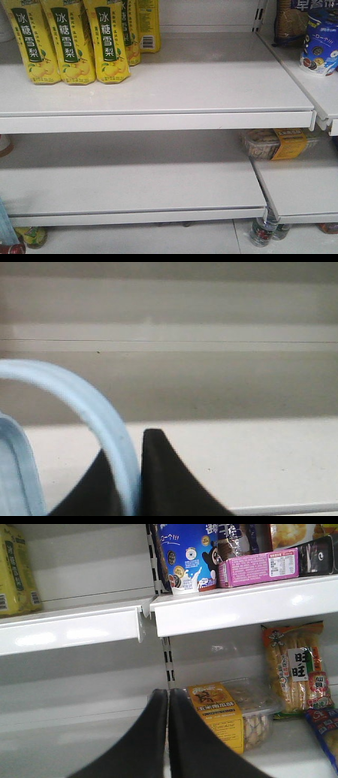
Please give distance of the spot at pixel (61, 337) from the spot at pixel (132, 263). Give it in centimetres. A rough figure will do.

approx 17 centimeters

Tell me the distance from the viewpoint to the spot at pixel (12, 372). Give it in centimetres. A rough figure will do.

The spot at pixel (12, 372) sits about 12 centimeters away.

What's the distance from my viewpoint to the spot at pixel (33, 285)? Give it in centimetres. A rough figure will do.

54 centimeters, roughly.

Depth-wise, which is further back, the spot at pixel (179, 413) or the spot at pixel (183, 265)?

The spot at pixel (183, 265).

So how far away from us is the spot at pixel (61, 337) in this picture? Give it in centimetres. A rough figure will do.

Depth: 60 centimeters.

Need depth of the spot at pixel (252, 426) from the camera. Give it in centimetres. A rough figure will do.

Maybe 49 centimeters.

